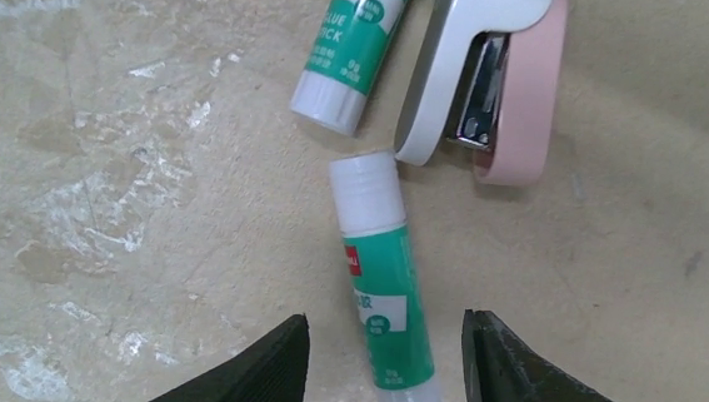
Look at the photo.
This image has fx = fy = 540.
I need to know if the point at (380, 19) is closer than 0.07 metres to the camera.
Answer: no
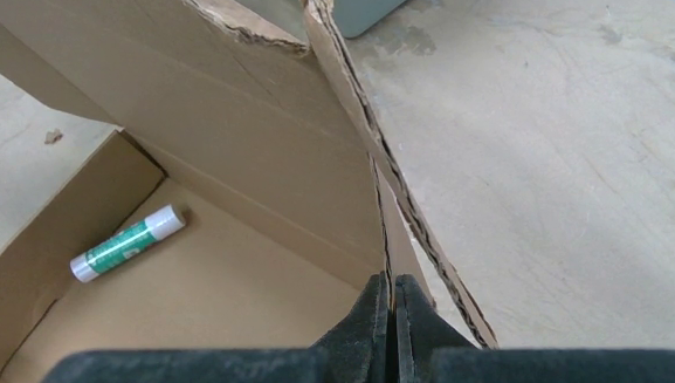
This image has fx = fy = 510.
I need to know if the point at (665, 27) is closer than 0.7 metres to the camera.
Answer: yes
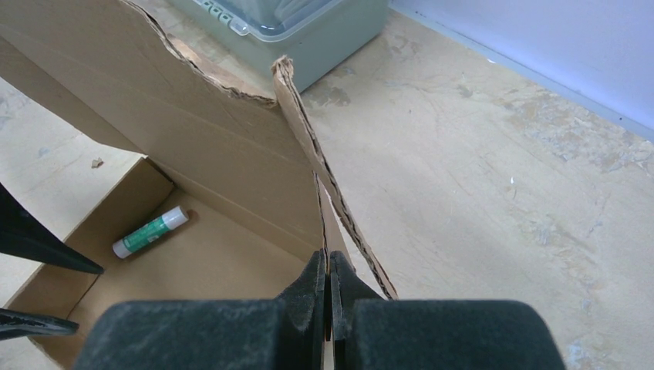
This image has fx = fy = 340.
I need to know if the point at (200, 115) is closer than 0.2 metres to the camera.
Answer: yes
